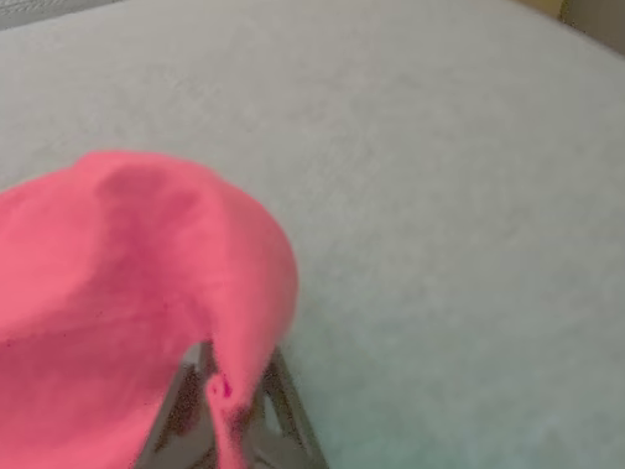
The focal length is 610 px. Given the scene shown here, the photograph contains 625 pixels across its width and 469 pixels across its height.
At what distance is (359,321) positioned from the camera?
0.168 meters

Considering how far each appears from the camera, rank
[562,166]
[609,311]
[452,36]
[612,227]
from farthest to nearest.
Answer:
[452,36], [562,166], [612,227], [609,311]

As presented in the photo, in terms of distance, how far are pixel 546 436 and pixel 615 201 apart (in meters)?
0.096

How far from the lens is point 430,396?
0.152 meters

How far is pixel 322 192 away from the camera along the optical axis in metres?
0.210

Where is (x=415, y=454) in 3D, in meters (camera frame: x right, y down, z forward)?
(0.024, 0.051, 0.140)

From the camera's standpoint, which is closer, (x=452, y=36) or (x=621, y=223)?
(x=621, y=223)

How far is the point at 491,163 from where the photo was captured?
0.737ft

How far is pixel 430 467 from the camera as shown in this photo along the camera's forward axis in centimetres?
13.8

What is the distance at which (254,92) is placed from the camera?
0.261m

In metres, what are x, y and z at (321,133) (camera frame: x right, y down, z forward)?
(0.002, -0.037, 0.237)

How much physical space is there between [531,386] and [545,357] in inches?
0.43

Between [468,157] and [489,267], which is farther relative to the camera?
[468,157]

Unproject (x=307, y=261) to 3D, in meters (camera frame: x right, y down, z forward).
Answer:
(-0.002, 0.008, 0.184)

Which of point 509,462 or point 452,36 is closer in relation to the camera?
point 509,462

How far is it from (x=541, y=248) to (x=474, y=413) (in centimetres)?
6.5

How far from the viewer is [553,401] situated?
0.153 meters

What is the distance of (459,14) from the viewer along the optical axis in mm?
334

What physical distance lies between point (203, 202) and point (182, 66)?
0.615 ft

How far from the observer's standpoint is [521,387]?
0.508 ft

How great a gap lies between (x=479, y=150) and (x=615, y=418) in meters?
0.111

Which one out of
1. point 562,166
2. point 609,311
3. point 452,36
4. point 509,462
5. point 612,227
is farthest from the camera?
point 452,36

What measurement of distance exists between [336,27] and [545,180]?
5.69 inches
